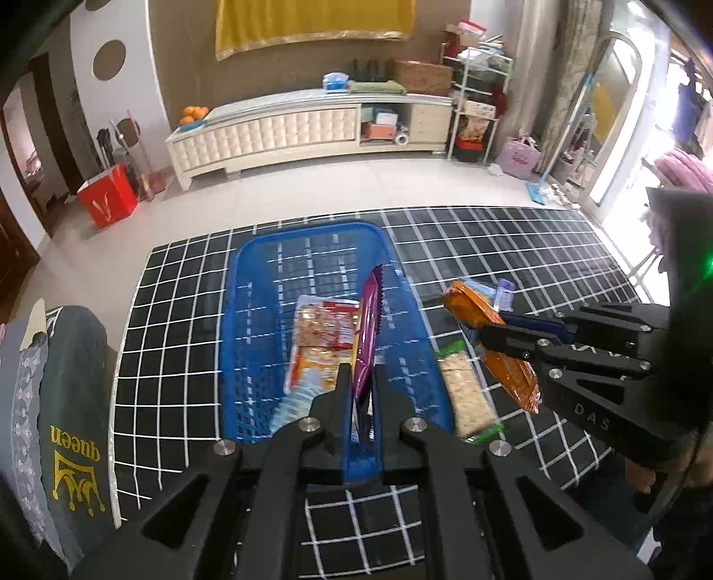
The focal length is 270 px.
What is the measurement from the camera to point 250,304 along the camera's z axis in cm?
29.0

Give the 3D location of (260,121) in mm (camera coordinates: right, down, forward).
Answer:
(-531, -952, 1166)

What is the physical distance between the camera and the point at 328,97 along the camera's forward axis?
1161 millimetres

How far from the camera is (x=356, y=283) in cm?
37.6

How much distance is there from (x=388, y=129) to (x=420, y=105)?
252 millimetres

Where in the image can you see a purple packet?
(367,330)

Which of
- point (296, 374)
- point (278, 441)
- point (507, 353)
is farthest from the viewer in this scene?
point (296, 374)

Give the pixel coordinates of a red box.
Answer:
(106, 198)

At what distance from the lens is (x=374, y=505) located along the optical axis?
23.9 cm

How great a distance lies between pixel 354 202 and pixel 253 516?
4.304 ft

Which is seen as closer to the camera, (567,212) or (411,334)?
(411,334)

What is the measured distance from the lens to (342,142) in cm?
140.2

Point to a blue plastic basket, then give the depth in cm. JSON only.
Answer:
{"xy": [250, 312], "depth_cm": 28.3}

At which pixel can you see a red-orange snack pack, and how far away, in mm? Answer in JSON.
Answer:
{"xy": [322, 338], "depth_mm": 343}

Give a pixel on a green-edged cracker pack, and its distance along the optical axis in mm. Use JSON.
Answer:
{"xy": [466, 391], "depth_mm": 311}

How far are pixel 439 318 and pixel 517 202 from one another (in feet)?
4.606

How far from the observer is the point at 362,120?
134.9 cm

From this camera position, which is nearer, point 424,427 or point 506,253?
point 424,427

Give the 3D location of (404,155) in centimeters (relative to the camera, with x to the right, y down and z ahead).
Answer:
(28.2, -92.1, 156.0)

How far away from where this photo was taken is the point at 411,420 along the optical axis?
80 millimetres

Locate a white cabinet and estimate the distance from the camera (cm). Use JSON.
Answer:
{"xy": [308, 130], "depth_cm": 129.3}

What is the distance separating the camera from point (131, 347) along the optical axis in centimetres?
33.2

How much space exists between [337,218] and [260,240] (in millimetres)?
242
